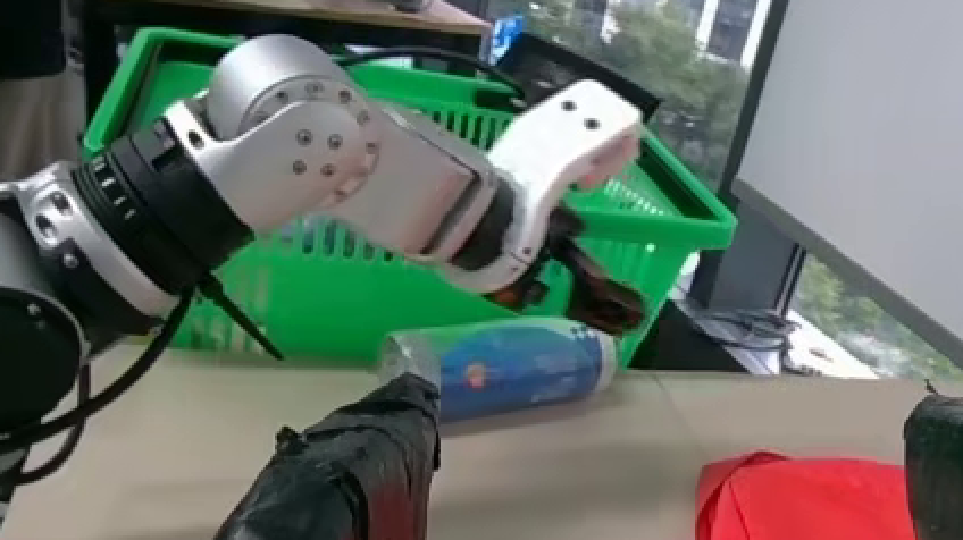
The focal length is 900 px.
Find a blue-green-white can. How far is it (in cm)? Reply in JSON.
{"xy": [498, 368], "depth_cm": 54.2}
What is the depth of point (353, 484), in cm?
7.2
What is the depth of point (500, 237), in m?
0.422
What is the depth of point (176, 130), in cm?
32.5
